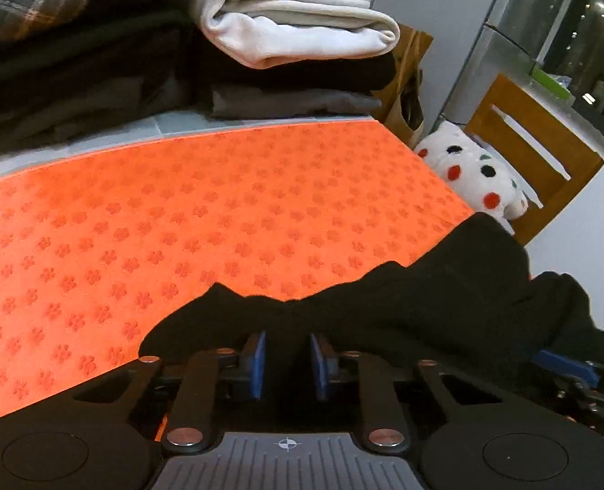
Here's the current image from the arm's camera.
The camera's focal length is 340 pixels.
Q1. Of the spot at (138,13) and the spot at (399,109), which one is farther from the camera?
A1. The spot at (399,109) is farther.

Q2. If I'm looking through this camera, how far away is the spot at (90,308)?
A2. Depth: 17.3 cm.

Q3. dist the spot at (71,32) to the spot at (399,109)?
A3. Estimated: 78.9 cm.

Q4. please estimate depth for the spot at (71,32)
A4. About 19.3 cm.

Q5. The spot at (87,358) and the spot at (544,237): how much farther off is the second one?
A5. Depth difference is 107.4 cm.

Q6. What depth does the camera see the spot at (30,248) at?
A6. Estimated at 18.3 cm.

